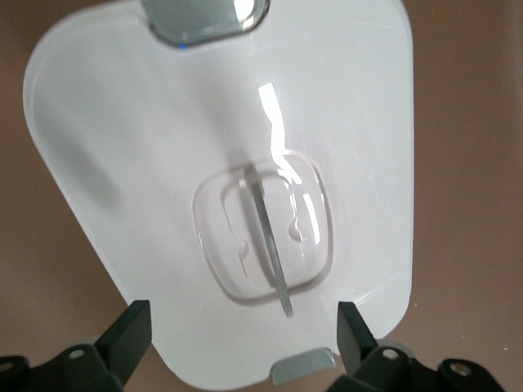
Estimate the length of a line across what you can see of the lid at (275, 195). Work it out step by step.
Actual size: about 24.4 cm
Endpoints: (63, 195), (413, 195)
Size in the image = 413 - 63 = 350 px
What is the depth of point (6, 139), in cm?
31.2
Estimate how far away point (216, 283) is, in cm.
24.7
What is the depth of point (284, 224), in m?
0.23
